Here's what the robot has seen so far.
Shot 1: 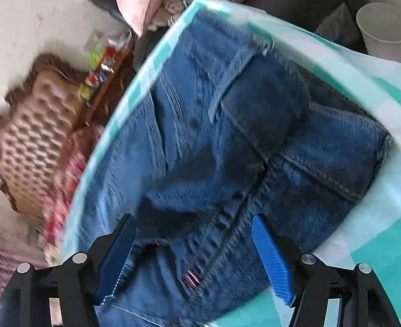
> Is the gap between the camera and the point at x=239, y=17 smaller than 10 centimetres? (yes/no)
no
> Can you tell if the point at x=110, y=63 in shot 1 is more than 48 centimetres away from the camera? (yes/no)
yes
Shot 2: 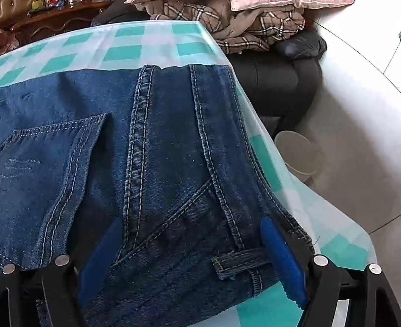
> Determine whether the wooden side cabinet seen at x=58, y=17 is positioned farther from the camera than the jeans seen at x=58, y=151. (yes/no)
yes
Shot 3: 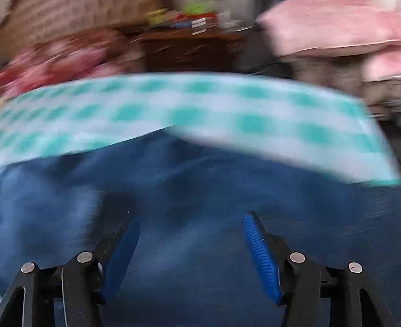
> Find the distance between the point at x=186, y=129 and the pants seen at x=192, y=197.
13.7 centimetres
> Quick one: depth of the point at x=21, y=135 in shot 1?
130.8 centimetres
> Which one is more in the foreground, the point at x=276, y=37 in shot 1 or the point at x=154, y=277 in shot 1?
the point at x=276, y=37 in shot 1
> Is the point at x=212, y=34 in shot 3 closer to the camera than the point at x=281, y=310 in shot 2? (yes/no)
no
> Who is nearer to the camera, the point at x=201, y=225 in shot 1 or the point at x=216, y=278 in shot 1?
the point at x=216, y=278 in shot 1
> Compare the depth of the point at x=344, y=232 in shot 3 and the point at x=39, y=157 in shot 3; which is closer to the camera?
the point at x=344, y=232 in shot 3
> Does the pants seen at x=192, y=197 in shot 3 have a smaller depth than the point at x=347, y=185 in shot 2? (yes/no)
yes
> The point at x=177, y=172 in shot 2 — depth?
12.3 centimetres
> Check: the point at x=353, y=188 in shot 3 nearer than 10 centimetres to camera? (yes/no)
no
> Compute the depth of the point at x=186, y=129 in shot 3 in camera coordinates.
32.0 centimetres
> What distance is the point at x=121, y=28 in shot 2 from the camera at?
34.3 centimetres
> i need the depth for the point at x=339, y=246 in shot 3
15.7 centimetres
